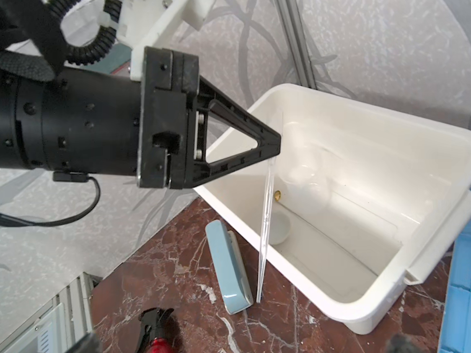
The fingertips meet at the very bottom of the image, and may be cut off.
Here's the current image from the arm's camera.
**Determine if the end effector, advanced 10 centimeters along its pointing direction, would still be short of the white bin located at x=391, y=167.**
yes

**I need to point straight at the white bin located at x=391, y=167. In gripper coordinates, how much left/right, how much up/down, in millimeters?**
224 millimeters right, 77 millimeters down

